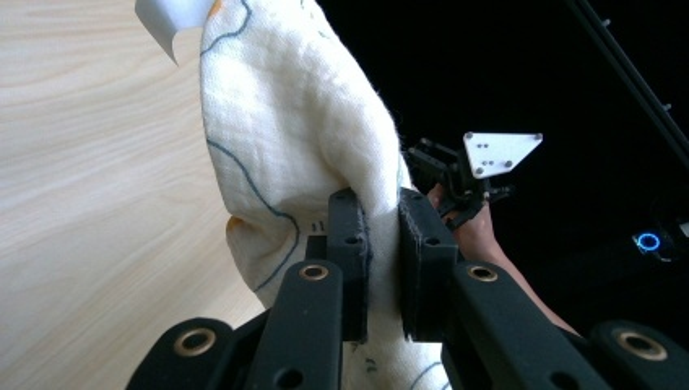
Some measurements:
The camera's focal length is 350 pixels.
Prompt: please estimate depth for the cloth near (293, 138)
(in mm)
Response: ~103 millimeters.

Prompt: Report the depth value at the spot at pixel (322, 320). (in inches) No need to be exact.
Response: ~2 inches.

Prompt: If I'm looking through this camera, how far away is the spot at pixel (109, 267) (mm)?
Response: ~218 millimeters.

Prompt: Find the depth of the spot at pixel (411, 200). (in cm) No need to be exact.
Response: ~10 centimeters.

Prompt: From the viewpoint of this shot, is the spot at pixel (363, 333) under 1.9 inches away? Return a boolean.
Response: False

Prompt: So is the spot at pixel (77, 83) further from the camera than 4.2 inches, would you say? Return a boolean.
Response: True

